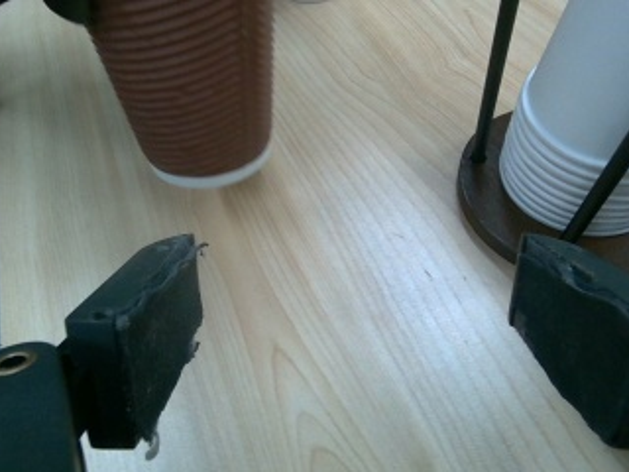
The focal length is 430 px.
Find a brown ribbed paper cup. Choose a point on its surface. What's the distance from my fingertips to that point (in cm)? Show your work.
Where the fingertips would meet: at (355, 260), depth ≈ 11.2 cm
Brown ribbed paper cup: at (185, 50), depth ≈ 14.5 cm
Ahead = object depth - fingertip depth = 14.5 - 11.2 = 3.3 cm
Right of the fingertips ≈ -5.5 cm
Down from the fingertips ≈ -7.0 cm
Distance = √(ahead² + right² + down²) = √(3.3² + (-5.5)² + (-7.0)²) = 9.5 cm
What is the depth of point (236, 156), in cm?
18.6
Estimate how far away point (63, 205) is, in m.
0.261
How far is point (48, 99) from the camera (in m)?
0.321
